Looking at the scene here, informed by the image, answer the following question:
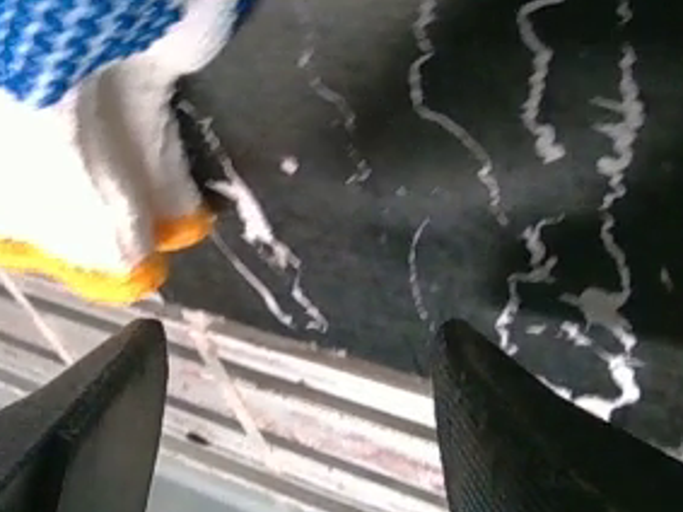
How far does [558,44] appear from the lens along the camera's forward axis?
0.110m

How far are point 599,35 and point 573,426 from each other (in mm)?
44

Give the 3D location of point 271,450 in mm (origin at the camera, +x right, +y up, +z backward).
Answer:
(-19, -51, -254)

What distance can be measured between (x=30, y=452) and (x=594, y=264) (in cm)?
8.2

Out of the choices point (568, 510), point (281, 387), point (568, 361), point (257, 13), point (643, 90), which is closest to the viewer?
point (568, 510)

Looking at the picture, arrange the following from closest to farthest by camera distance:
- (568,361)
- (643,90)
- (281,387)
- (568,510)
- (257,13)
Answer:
(568,510), (643,90), (257,13), (568,361), (281,387)

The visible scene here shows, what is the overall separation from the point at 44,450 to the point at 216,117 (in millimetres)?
78

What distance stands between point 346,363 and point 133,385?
3.15 inches

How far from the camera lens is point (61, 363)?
0.963 ft

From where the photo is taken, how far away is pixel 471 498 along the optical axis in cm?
11.8

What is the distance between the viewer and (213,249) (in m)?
0.190

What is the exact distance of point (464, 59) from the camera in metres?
0.119

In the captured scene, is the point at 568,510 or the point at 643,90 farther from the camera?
the point at 643,90

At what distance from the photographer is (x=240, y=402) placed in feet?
0.789

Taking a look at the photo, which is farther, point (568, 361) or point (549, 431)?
point (568, 361)

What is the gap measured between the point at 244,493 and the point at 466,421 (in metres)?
0.180

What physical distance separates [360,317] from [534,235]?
0.166 ft

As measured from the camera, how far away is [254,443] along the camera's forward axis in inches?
10.11

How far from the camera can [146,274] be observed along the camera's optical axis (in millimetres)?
162

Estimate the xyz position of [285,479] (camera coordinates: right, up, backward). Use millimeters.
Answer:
(-15, -61, -263)

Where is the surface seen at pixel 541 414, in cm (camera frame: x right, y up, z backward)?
(2.1, -1.7, -10.2)

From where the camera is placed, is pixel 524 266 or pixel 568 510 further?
pixel 524 266

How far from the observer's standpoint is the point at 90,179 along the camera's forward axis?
0.485ft
